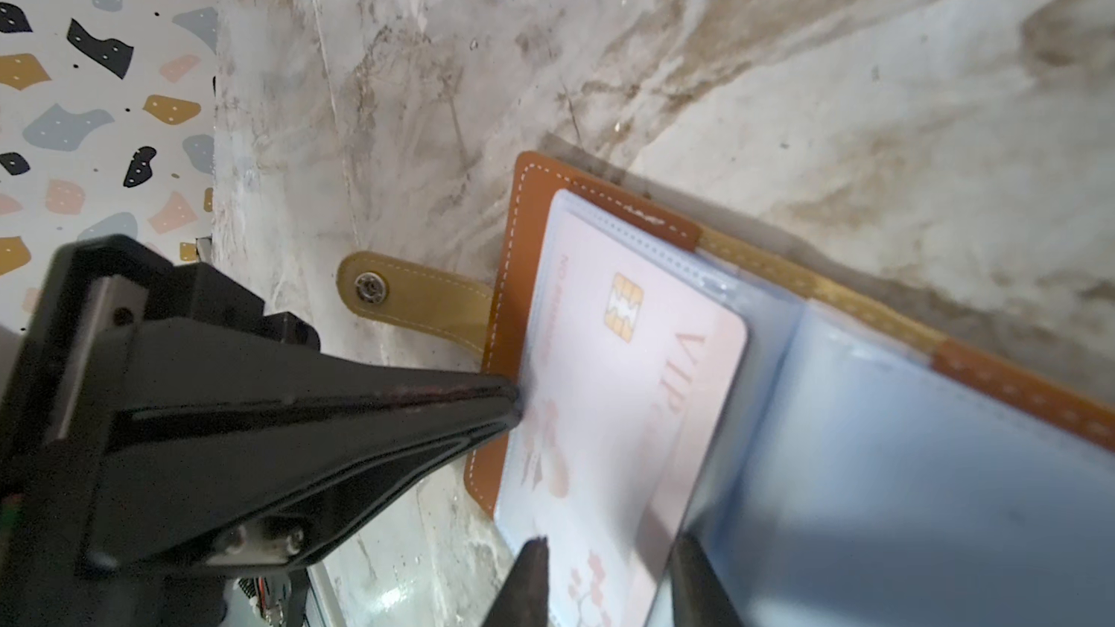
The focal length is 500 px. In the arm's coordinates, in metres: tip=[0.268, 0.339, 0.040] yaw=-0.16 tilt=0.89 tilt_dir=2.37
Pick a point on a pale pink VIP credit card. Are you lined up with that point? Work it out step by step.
Pale pink VIP credit card: pixel (626, 408)
Spot straight below the gripper: (636, 546)
Gap right in the image ~ -0.002 m
Gap up in the image ~ 0.026 m
Image right, in the arm's axes = (cos(yaw), sin(yaw)) = (cos(-0.16), sin(-0.16)) = (0.987, -0.159)
Image up, in the arm's axes = (-sin(yaw), cos(yaw)) = (0.159, 0.987)
Move = gap right * image right + gap up * image up = -0.002 * (0.987, -0.159) + 0.026 * (0.159, 0.987) = (0.002, 0.026) m
Goal = tip + move = (0.268, 0.339) + (0.002, 0.026) = (0.270, 0.365) m
Length of the move = sqrt(0.002**2 + 0.026**2) = 0.026 m
Lined up (within 0.02 m)? 0.026 >= 0.02, so no
